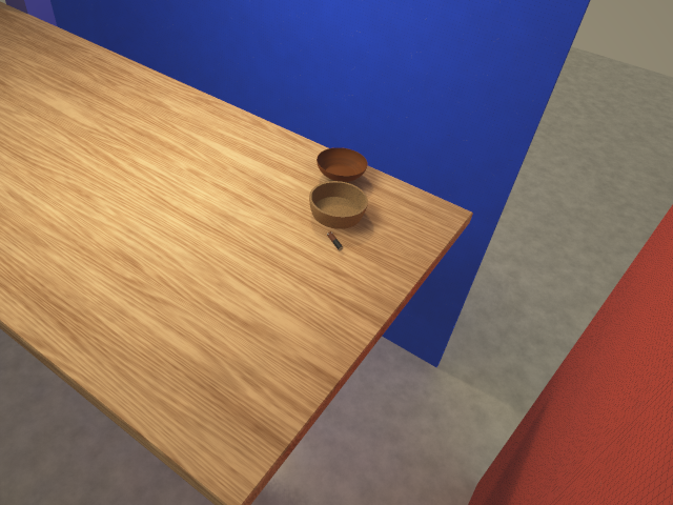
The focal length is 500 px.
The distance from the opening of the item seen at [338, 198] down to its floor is 0.03m.
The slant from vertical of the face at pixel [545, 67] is 0 deg.
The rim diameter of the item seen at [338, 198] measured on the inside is 0.10m.
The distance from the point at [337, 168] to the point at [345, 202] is 0.11m.
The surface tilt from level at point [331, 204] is 0 deg.
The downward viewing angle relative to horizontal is 43 deg.
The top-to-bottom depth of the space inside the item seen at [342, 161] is 0.03m.
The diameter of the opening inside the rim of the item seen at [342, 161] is 0.10m.
